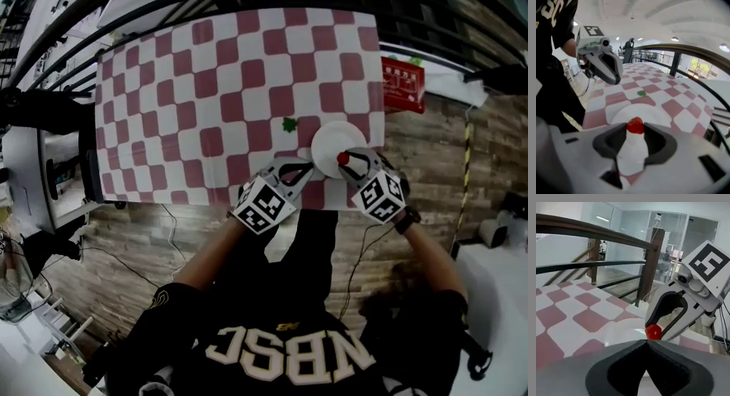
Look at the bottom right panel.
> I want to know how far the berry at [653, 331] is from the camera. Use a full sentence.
The camera sees the berry at [653, 331] at a depth of 19.0 centimetres.
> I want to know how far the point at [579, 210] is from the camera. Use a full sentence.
The camera sees the point at [579, 210] at a depth of 223.5 centimetres.
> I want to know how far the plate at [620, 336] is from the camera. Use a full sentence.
The camera sees the plate at [620, 336] at a depth of 23.6 centimetres.
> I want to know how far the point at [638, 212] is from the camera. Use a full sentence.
The camera sees the point at [638, 212] at a depth of 302.6 centimetres.
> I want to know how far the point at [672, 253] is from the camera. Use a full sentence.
The camera sees the point at [672, 253] at a depth of 302.5 centimetres.
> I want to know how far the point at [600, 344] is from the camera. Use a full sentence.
The camera sees the point at [600, 344] at a depth of 21.1 centimetres.
